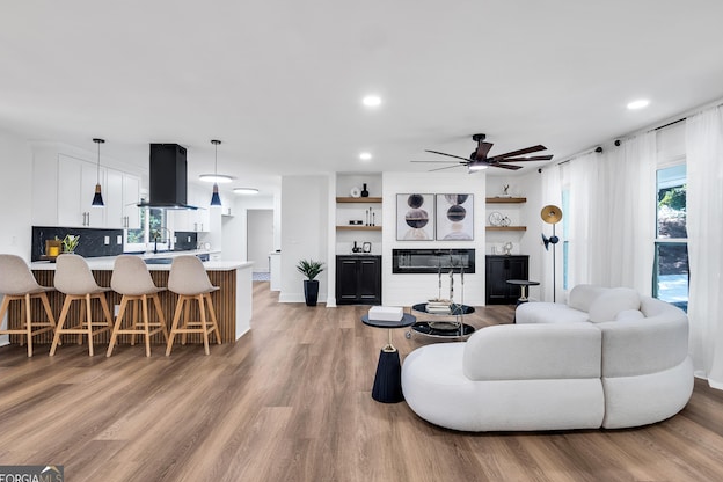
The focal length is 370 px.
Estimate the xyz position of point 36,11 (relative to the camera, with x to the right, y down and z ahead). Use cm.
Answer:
(-180, -127, 205)

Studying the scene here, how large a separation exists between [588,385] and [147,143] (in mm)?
5430

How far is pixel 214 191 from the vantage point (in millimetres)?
5480

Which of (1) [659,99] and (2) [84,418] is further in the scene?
(1) [659,99]

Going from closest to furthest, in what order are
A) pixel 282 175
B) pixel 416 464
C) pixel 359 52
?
pixel 416 464 < pixel 359 52 < pixel 282 175

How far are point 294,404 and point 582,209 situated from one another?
472cm

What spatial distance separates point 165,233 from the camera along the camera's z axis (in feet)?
25.0

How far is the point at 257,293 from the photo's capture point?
8.22m

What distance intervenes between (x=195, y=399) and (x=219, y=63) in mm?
2535

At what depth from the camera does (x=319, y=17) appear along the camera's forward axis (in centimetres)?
211

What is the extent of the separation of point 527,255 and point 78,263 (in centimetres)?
687

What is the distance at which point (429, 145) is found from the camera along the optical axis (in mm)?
4919

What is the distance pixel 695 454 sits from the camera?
216cm

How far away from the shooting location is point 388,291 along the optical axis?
6927 millimetres

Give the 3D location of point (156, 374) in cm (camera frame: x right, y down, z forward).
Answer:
(-188, 123, 338)

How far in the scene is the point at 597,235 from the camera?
16.1 feet

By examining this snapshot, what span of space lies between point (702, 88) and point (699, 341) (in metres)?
2.26

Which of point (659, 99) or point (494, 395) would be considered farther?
point (659, 99)

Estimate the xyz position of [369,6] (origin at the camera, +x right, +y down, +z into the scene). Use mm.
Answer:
(40, -1265, 2000)

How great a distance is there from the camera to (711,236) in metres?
3.33

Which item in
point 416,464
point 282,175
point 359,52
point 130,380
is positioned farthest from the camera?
point 282,175

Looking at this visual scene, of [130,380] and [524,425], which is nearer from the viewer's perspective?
[524,425]

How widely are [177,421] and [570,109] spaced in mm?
4279
